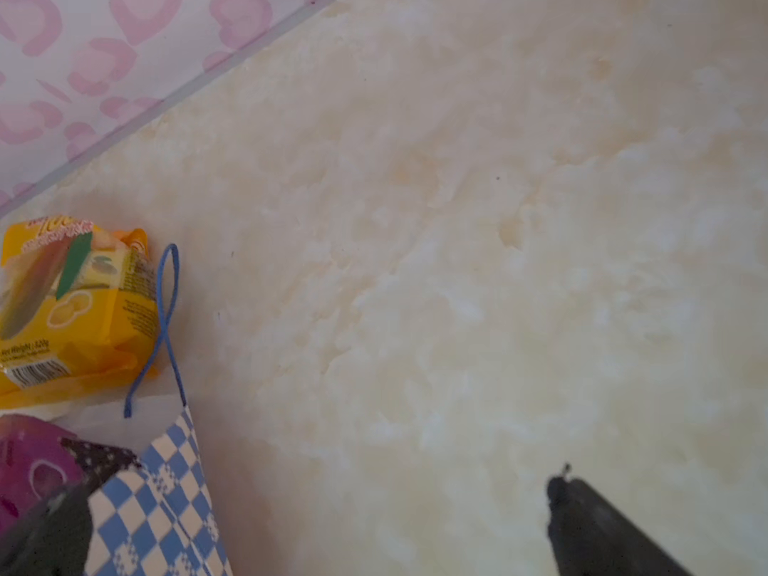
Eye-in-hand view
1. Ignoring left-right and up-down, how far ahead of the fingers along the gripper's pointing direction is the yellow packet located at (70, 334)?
The yellow packet located at (70, 334) is 21.7 cm ahead.
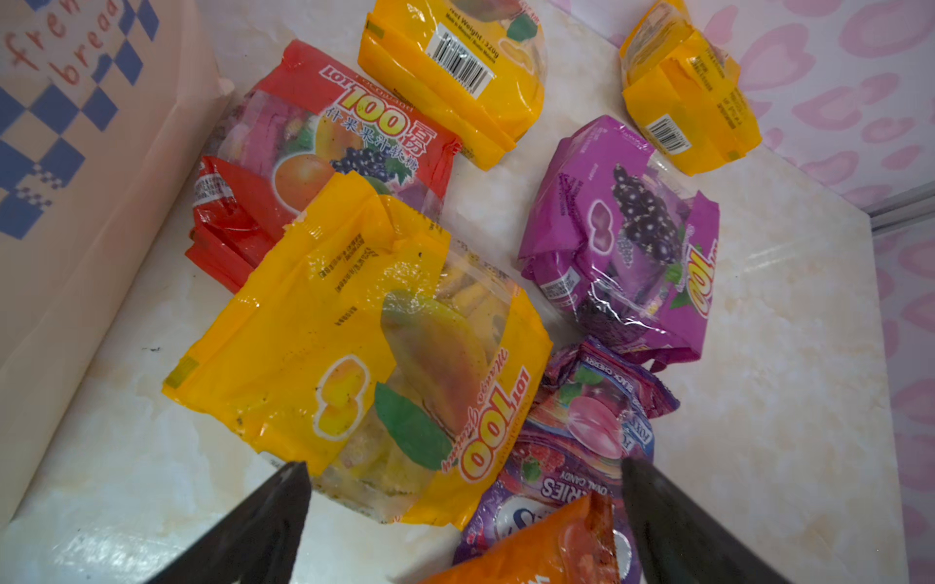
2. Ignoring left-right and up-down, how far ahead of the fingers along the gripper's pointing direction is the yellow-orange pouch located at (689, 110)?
The yellow-orange pouch located at (689, 110) is 28.9 cm ahead.
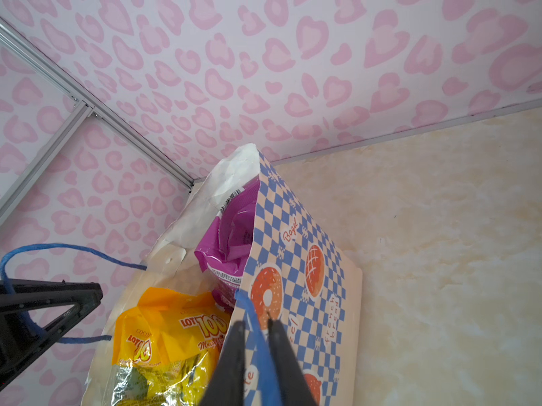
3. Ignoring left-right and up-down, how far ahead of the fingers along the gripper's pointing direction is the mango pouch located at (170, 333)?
The mango pouch located at (170, 333) is 8.4 cm ahead.
